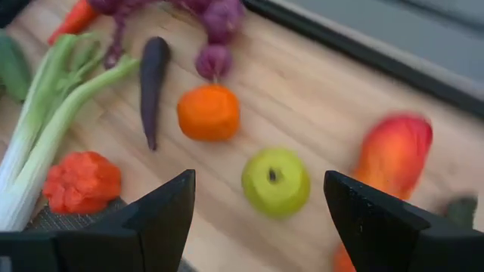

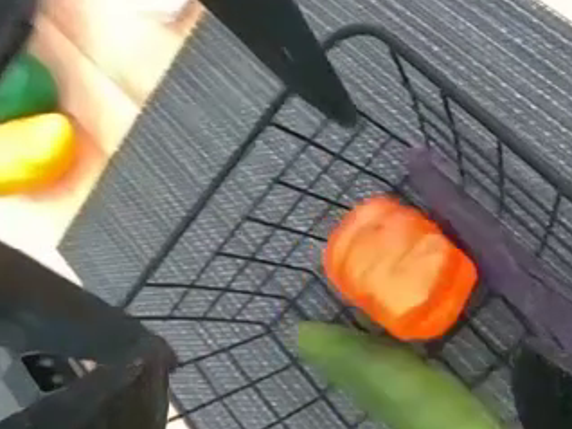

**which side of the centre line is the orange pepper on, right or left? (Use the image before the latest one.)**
left

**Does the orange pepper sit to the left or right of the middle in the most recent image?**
right

